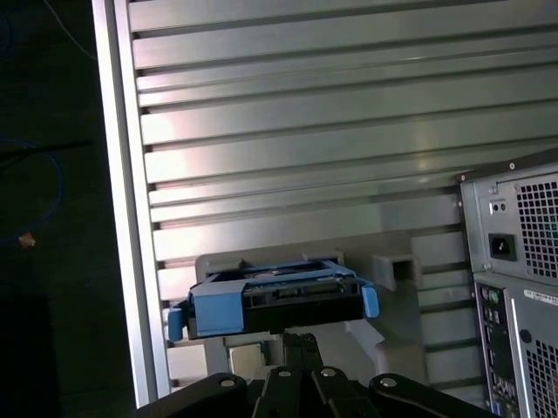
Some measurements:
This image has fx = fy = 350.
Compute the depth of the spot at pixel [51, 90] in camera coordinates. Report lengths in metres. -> 1.145
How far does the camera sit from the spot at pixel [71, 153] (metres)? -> 1.130
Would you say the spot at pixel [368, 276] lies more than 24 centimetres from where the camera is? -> Yep
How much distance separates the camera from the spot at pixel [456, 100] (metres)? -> 0.358
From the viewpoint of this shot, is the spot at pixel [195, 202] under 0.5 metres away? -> Yep
